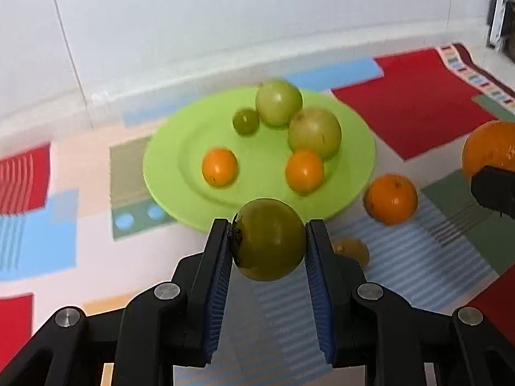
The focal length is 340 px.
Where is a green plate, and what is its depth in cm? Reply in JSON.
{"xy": [200, 126], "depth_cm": 35.6}
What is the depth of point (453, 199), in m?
0.26
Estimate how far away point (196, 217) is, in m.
0.25
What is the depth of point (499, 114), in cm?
36.4
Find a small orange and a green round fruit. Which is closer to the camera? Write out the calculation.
Small orange: at (391, 197), depth ~ 23.6 cm
Green round fruit: at (267, 229), depth ~ 10.4 cm
Depths: 10.4 < 23.6
Closer to the camera: green round fruit
